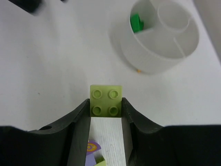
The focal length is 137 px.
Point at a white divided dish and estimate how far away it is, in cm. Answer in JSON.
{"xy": [151, 58], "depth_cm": 25.0}
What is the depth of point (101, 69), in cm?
31.3
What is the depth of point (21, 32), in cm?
30.1
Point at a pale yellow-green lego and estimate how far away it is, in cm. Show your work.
Position in the image: (106, 96)
Opposite edges: (89, 100), (121, 101)
Apparent size = √((121 - 89)² + (101 - 100)²) = 32 px
Real size ≈ 3.0 cm
Distance from the camera = focal length × real size / apparent size = 137 × 3.0 / 32 = 12.8 cm
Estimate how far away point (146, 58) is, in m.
0.257
